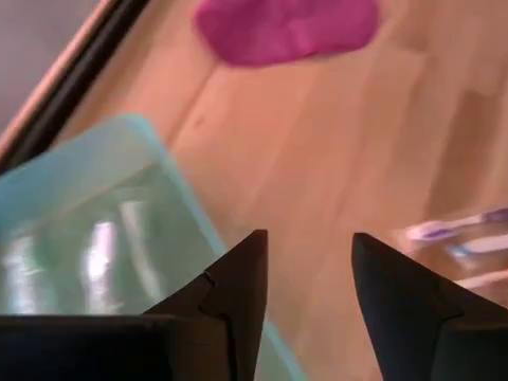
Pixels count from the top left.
Prompt: How much space is there between your fingertips and the magenta cloth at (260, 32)? Report lengths in metres. Digits only.
Response: 0.285

